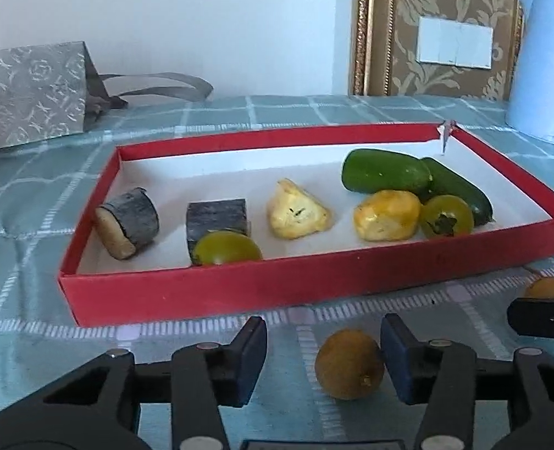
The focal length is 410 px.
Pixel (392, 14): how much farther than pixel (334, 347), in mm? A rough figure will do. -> 505 millimeters.
